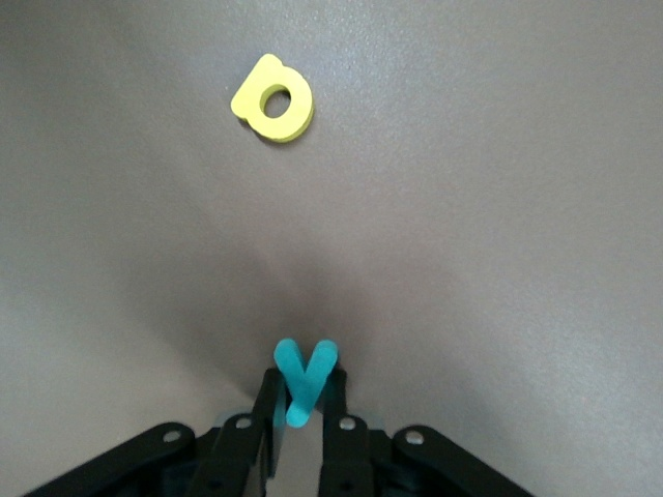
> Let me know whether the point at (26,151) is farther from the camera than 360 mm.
no
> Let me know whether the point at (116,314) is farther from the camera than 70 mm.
yes
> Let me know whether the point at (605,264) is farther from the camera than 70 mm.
yes
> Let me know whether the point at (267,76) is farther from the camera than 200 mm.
no
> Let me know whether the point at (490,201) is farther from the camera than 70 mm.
yes
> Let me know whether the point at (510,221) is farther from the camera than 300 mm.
no
